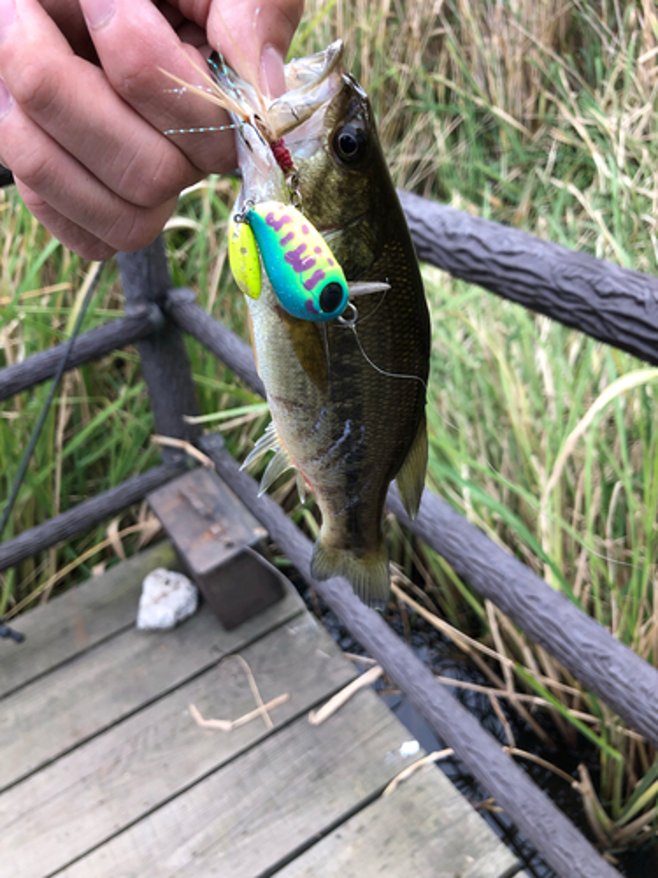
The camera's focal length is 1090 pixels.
How far into the scene is the fishing lure at (290,262), counting from the camera?
338 mm
Calculate the distance from the largemouth bass at (350,353) to the fishing lure at (290,262).
56 mm
What's the actual width across the fishing lure at (290,262)?
28 mm
